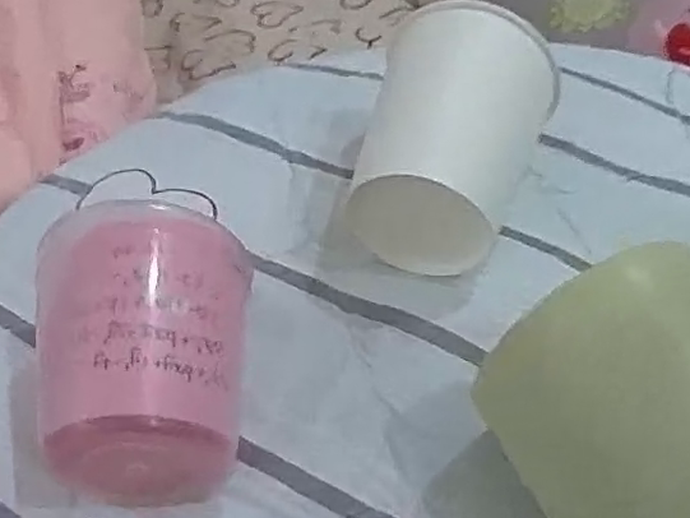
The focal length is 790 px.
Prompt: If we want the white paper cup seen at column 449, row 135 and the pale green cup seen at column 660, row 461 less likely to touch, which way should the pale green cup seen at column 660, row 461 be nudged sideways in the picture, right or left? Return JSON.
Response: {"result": "right"}

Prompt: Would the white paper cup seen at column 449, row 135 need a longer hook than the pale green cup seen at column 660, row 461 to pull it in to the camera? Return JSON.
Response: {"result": "yes"}

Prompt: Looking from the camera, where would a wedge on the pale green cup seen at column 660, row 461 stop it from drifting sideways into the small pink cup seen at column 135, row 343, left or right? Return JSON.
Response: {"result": "left"}

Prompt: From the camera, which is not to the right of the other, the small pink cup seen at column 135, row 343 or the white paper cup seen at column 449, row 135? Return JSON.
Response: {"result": "the small pink cup"}

